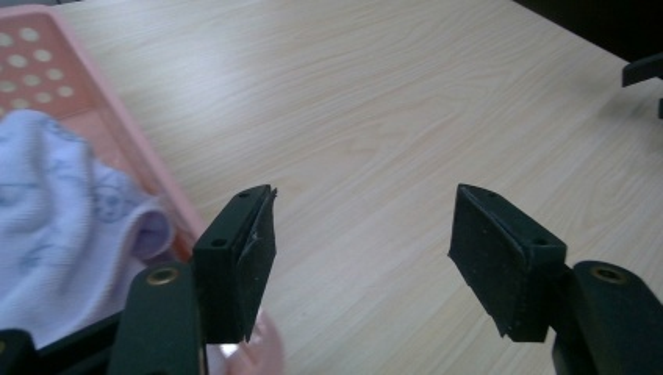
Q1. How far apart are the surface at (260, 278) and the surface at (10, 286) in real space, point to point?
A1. Approximately 0.136 m.

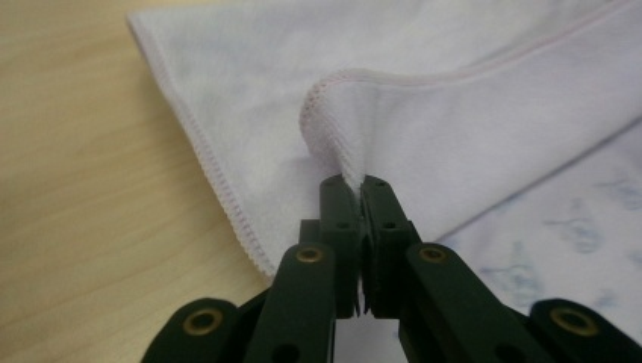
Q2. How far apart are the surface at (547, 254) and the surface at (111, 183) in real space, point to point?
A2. Approximately 0.212 m.

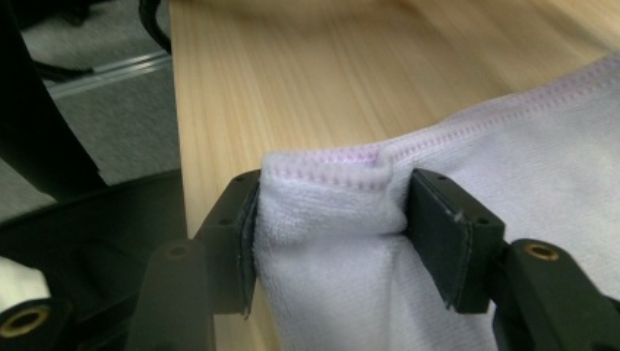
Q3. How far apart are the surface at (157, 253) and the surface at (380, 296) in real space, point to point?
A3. Approximately 0.057 m.

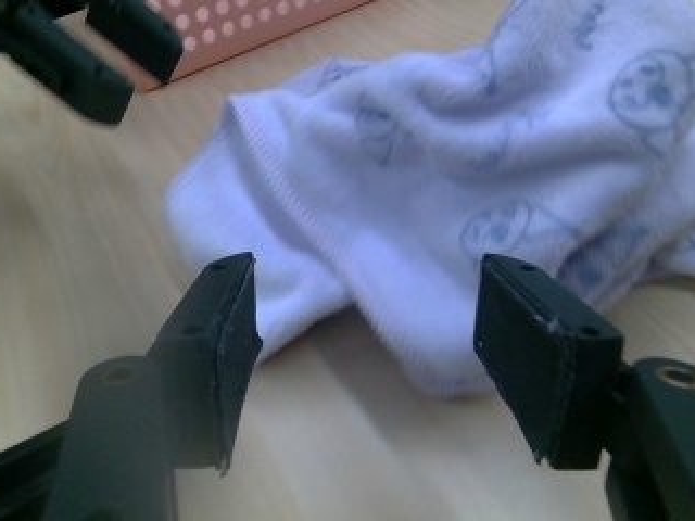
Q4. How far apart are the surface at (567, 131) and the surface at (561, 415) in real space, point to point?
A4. Approximately 0.107 m.

